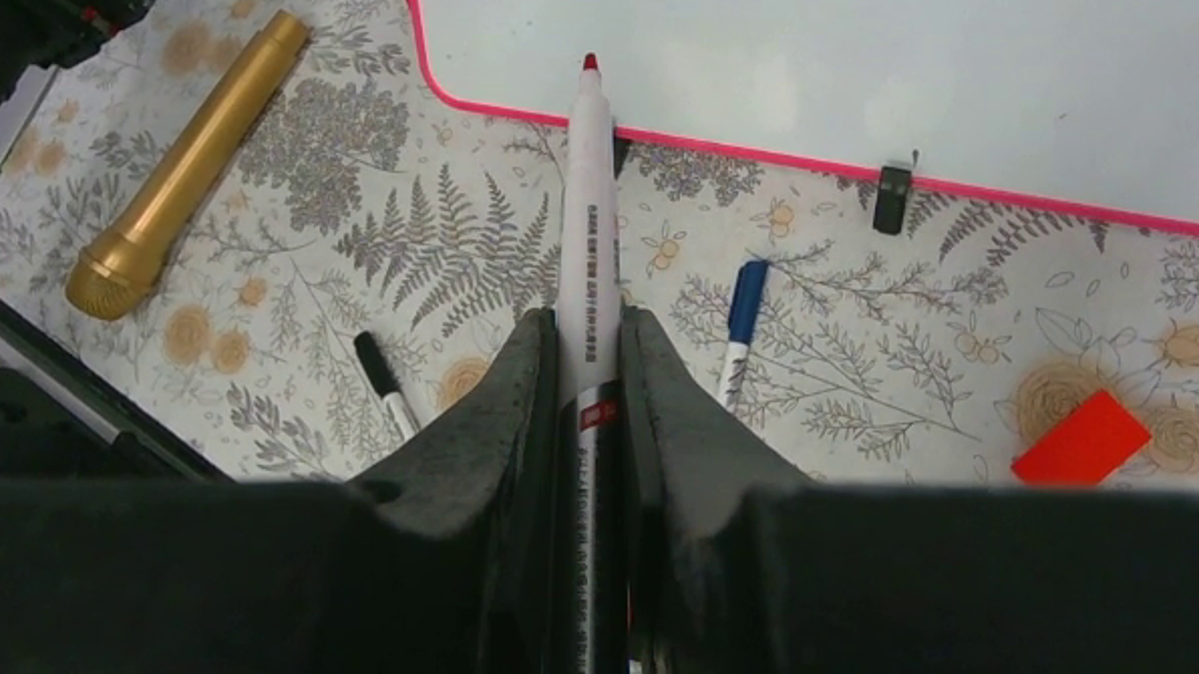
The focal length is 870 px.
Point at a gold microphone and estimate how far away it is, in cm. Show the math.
Location: (119, 262)
Edge pixels: (84, 311), (307, 31)
Apparent size = sqrt((307 - 84)**2 + (311 - 31)**2) = 358 px
True size ~ 23.0 cm
Distance from the camera = focal length * true size / apparent size = 870 * 23.0 / 358 = 55.9 cm
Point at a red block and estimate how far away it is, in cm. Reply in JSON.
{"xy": [1097, 437], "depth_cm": 35.3}
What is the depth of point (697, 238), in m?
0.455
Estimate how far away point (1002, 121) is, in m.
0.376
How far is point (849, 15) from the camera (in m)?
0.383
